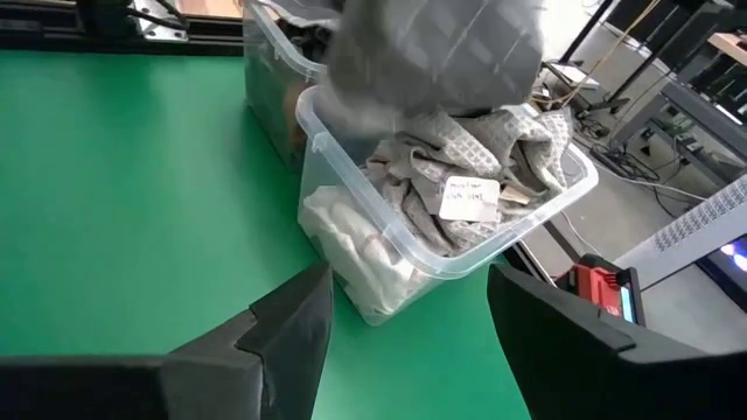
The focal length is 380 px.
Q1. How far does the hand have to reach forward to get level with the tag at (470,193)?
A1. 12.2 centimetres

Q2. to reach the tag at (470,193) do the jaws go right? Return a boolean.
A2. true

